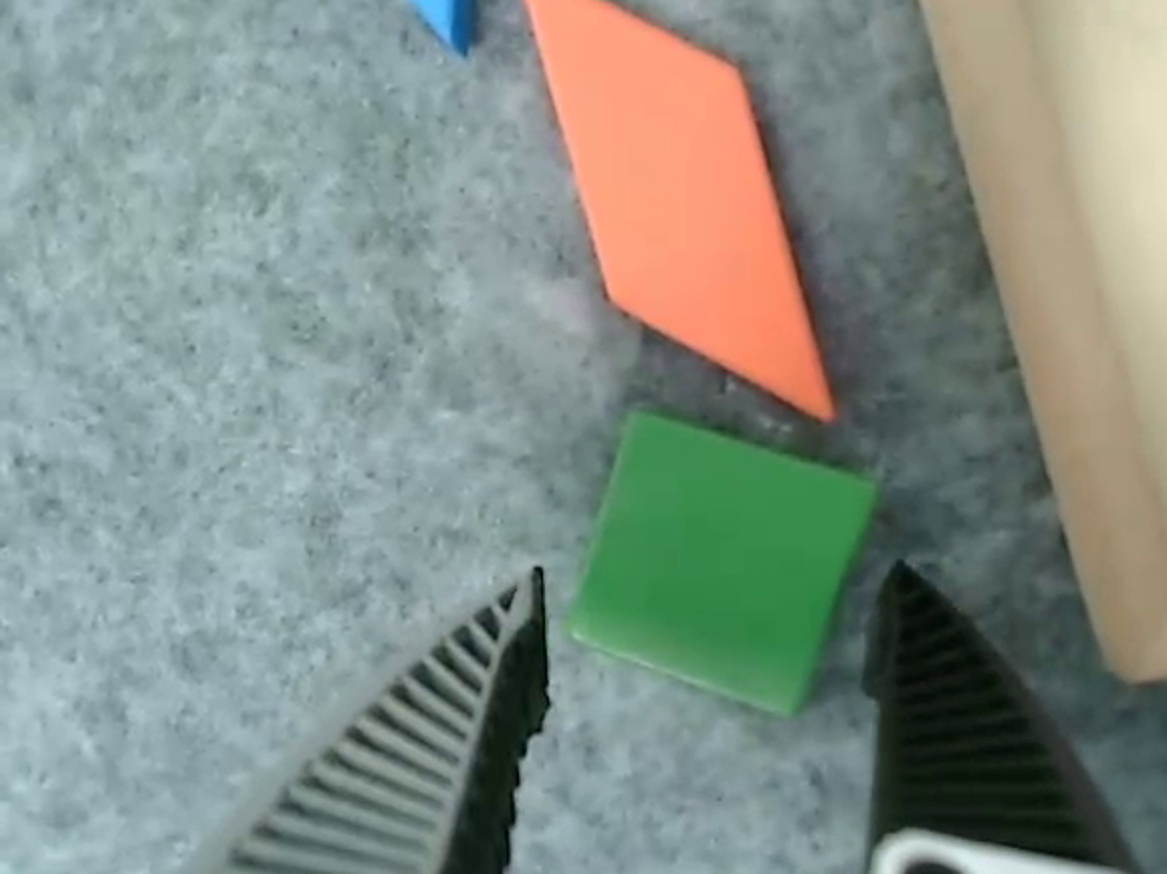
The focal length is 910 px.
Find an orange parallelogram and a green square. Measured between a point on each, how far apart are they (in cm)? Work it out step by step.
Orange parallelogram: at (675, 184), depth ~ 12.3 cm
Green square: at (723, 562), depth ~ 12.6 cm
Offset across the image ~ 5.2 cm
Depth offset = 12.6 - 12.3 = 0.3 cm
Total distance = sqrt(offset across the image**2 + depth offset**2) = sqrt(5.2**2 + 0.3**2) = 5.2 cm
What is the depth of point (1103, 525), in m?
0.12
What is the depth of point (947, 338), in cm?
12.8
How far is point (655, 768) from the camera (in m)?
0.14
